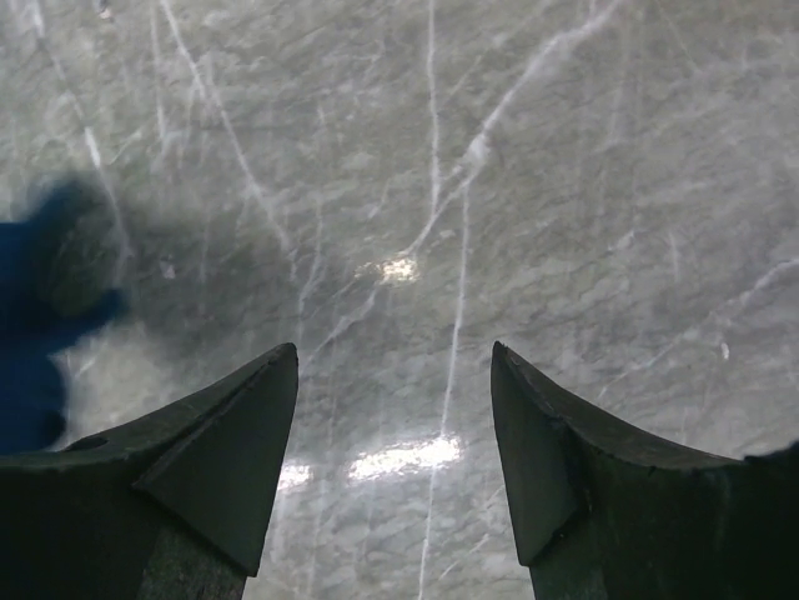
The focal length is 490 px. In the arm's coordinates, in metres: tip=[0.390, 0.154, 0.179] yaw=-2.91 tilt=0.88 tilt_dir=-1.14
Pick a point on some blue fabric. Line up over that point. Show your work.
Blue fabric: at (34, 331)
Where the gripper would land: (465, 320)
Error right in the image ~ -0.337 m
Error up in the image ~ -0.015 m
Image right, in the arm's axes = (cos(yaw), sin(yaw)) = (cos(-2.91), sin(-2.91)) = (-0.973, -0.230)
Image up, in the arm's axes = (-sin(yaw), cos(yaw)) = (0.230, -0.973)
Move = error right * image right + error up * image up = -0.337 * (-0.973, -0.230) + (-0.015) * (0.230, -0.973) = (0.324, 0.092) m
Target = tip + move = (0.390, 0.154) + (0.324, 0.092) = (0.714, 0.246) m
Distance to move = sqrt(0.324**2 + 0.092**2) = 0.337 m
Lined up before the move (within 0.02 m)? 0.337 >= 0.02, so no
